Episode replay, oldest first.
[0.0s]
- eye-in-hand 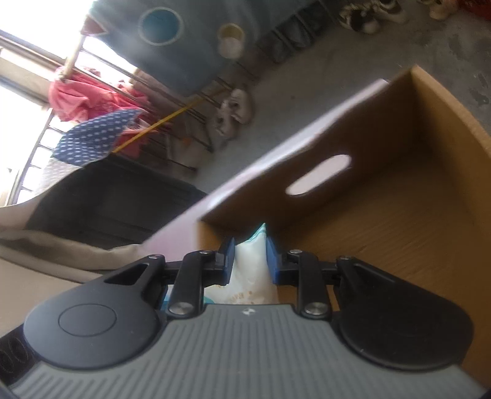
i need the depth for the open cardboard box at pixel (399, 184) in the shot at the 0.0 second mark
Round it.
approximately 23 centimetres
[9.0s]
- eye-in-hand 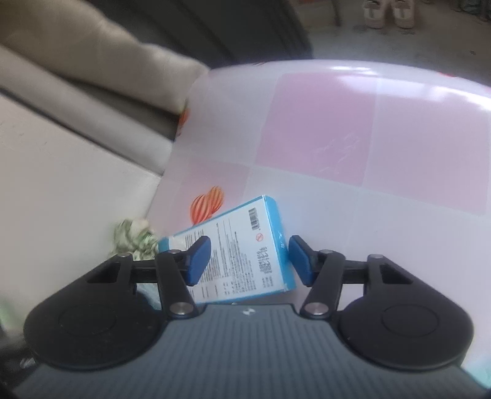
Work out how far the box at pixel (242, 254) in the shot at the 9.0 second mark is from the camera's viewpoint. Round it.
approximately 14 centimetres
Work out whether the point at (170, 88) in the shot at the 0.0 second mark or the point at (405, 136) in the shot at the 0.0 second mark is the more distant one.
the point at (170, 88) in the shot at the 0.0 second mark
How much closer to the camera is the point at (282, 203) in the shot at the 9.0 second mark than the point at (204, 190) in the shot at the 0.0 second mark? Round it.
109 centimetres
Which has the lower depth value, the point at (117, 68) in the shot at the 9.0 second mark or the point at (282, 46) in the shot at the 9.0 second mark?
the point at (117, 68) in the shot at the 9.0 second mark
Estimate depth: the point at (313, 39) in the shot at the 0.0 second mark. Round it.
approximately 101 centimetres
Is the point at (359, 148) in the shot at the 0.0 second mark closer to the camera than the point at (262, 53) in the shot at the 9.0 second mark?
yes
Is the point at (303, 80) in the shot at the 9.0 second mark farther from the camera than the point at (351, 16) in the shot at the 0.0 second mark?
no
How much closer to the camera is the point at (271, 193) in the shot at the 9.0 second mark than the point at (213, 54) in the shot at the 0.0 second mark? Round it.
81 centimetres
